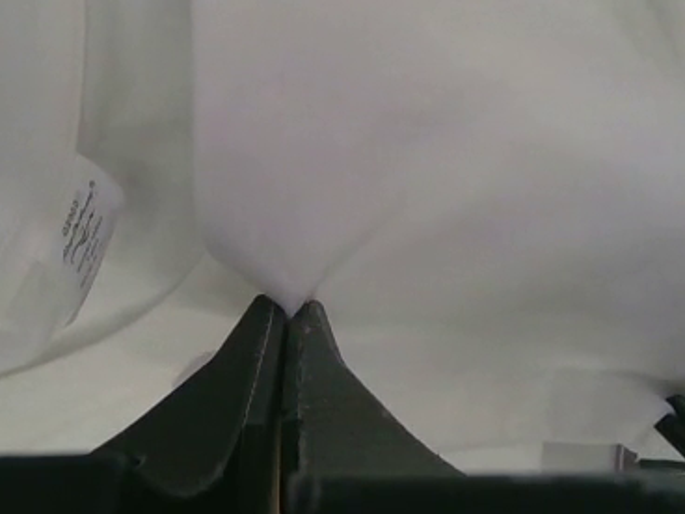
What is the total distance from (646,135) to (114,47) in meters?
0.140

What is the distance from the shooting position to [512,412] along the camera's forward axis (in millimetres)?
231

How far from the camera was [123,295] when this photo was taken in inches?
7.74

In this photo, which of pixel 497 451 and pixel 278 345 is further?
pixel 497 451

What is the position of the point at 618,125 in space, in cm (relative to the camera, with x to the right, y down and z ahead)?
(7.3, -3.5, 19.1)

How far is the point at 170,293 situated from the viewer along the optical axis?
200 millimetres

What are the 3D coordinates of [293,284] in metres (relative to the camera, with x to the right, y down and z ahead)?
(-0.013, 0.007, 0.191)

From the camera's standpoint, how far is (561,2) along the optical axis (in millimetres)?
179

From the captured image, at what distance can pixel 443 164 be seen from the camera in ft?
0.611

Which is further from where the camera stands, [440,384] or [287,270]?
[440,384]

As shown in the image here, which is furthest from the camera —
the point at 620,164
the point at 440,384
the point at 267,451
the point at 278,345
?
the point at 440,384

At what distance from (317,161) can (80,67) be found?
0.061m

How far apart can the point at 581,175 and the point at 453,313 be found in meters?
0.051

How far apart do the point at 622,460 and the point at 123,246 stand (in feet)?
0.564

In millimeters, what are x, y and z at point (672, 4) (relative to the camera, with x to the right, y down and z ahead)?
(87, -67, 187)

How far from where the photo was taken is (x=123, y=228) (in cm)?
19.0

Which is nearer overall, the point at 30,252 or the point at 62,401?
the point at 30,252

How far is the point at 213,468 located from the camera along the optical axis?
2.69 inches

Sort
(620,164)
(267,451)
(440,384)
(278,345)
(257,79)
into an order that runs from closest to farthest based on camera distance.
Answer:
1. (267,451)
2. (278,345)
3. (257,79)
4. (620,164)
5. (440,384)

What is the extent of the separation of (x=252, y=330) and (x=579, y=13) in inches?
4.78

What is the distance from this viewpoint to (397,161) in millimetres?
185

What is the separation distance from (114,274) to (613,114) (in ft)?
0.457

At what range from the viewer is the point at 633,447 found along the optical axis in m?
0.237
